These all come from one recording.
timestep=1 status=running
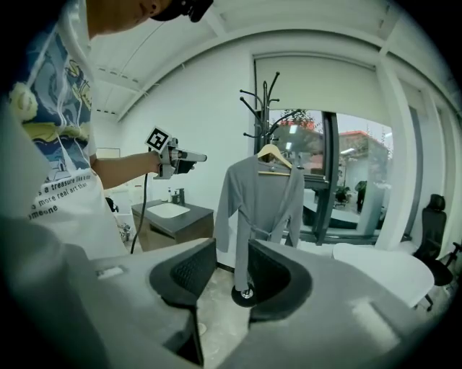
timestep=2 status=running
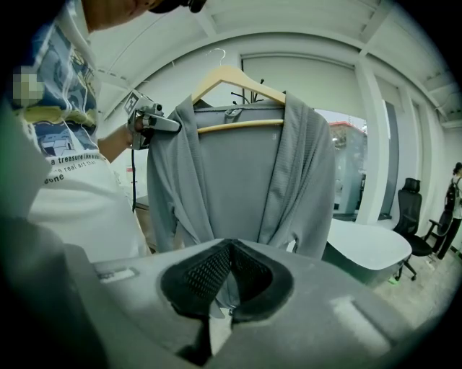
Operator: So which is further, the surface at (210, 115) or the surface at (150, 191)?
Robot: the surface at (150, 191)
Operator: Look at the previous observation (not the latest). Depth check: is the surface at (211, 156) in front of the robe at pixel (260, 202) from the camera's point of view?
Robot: no
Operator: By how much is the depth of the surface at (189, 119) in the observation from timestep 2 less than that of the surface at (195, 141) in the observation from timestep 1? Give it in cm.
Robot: 80.6 cm
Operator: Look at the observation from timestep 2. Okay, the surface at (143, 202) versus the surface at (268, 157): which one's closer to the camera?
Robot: the surface at (268, 157)
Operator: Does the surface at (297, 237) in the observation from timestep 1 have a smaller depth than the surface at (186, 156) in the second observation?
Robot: no
